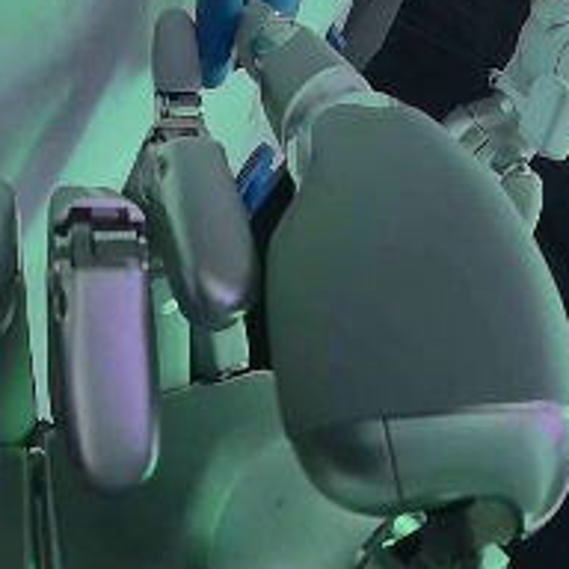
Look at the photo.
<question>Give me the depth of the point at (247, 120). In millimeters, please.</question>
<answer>Approximately 281 millimetres.</answer>
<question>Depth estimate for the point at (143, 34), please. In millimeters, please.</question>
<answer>It's roughly 125 millimetres from the lens.</answer>
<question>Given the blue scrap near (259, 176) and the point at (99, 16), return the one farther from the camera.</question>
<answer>The more distant is the blue scrap near (259, 176).</answer>
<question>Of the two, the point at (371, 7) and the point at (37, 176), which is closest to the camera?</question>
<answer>The point at (37, 176), it seems.</answer>
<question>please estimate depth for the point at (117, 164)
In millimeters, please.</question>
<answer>About 164 millimetres.</answer>
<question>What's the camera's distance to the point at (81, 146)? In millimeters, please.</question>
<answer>That's 134 millimetres.</answer>
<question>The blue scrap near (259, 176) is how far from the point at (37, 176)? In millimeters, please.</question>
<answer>It comes to 258 millimetres.</answer>
